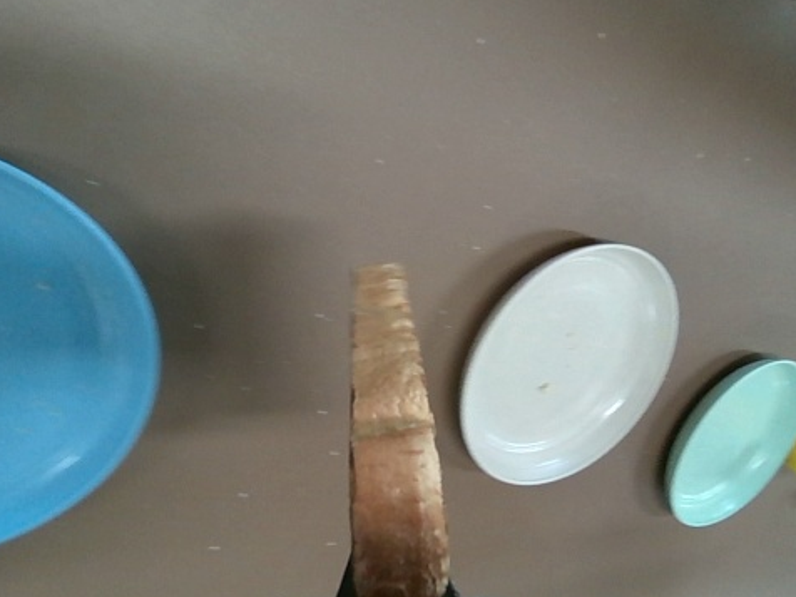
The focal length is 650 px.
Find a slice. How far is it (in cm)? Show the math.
Position in the image: (397, 455)
Edge pixels: (350, 493), (442, 493)
Span in pixels = 442 − 350 = 92 px
Actual span ≈ 1.7 cm
Distance = focal length × actual span ÷ span in pixels = 650 × 1.7 ÷ 92 = 12.0 cm
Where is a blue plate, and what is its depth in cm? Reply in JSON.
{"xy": [0, 372], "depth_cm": 29.5}
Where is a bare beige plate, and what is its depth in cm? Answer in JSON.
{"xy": [569, 360], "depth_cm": 49.2}
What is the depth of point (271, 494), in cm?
41.2
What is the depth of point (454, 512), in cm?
50.7
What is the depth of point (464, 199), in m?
0.391
